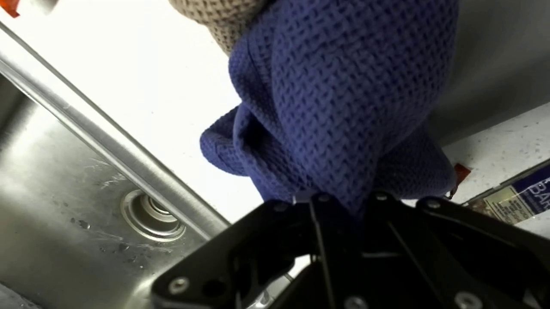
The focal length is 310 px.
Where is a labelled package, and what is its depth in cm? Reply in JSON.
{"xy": [515, 198], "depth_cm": 25.5}
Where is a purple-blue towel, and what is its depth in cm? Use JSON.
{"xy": [343, 94], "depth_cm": 12.3}
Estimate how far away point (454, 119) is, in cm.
23.9
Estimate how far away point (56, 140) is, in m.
0.48
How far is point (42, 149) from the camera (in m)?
0.49
